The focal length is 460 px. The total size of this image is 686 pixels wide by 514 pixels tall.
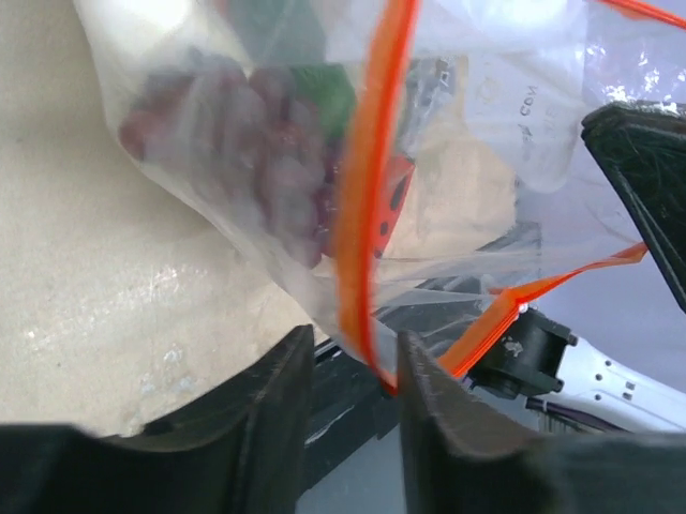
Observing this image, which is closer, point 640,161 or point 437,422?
point 437,422

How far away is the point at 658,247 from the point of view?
14.5 centimetres

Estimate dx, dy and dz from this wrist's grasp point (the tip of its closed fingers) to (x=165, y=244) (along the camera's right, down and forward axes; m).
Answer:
(-0.120, -0.033, 0.165)

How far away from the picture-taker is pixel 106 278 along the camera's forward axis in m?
0.29

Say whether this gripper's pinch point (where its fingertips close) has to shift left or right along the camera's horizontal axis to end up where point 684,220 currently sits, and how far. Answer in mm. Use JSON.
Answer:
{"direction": "right", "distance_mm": 105}

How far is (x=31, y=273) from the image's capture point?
264mm

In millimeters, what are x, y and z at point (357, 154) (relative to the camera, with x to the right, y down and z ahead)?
(3, -21, 95)

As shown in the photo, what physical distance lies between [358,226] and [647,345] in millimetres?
727

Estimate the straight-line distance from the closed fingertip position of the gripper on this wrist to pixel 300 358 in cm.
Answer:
3.8

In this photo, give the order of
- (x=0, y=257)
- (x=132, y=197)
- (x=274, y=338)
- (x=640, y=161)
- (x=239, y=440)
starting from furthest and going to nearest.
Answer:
(x=274, y=338), (x=132, y=197), (x=0, y=257), (x=640, y=161), (x=239, y=440)

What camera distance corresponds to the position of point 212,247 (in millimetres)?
337

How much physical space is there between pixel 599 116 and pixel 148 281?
0.27 metres

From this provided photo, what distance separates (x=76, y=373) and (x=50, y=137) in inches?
5.38

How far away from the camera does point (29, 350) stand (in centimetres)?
26.8

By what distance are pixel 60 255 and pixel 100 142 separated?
0.07m

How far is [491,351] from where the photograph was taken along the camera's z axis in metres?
0.43

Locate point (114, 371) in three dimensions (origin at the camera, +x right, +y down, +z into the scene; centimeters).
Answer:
(-14.4, 7.2, 30.2)

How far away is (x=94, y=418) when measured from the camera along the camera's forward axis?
298mm

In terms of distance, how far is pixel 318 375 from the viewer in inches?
16.59

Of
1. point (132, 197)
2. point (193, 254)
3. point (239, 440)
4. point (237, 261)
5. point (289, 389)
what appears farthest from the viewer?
point (237, 261)

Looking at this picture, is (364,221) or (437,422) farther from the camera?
(364,221)

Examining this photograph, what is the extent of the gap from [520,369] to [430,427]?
0.38 meters

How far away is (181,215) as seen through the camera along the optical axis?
318mm

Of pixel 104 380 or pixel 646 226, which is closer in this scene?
pixel 646 226

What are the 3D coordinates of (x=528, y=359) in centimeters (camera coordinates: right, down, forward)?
(17.4, 9.6, 42.0)

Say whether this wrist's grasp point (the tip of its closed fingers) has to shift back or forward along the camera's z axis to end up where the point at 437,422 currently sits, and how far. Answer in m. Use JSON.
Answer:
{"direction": "back", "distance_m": 0.076}

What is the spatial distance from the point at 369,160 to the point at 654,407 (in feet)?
1.45
